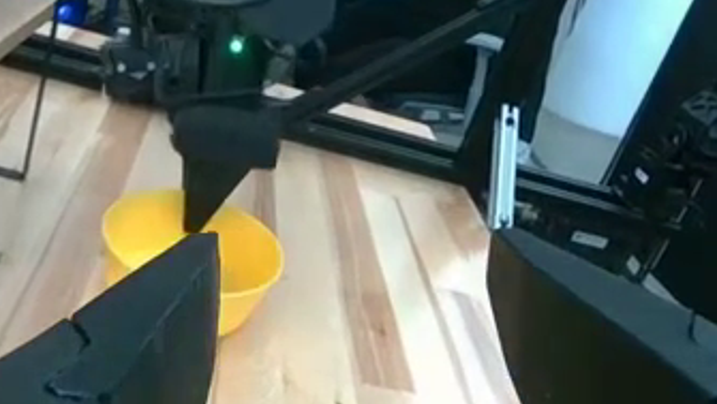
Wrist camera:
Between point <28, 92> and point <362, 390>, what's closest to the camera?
Point <362, 390>.
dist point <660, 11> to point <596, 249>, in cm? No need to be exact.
~305 cm.
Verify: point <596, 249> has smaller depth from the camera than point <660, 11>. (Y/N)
Y.
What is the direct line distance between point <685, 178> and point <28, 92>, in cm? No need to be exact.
~75 cm.
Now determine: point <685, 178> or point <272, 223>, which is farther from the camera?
Point <685, 178>.
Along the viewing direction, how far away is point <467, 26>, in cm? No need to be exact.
~73 cm.
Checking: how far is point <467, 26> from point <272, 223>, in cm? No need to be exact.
~31 cm.
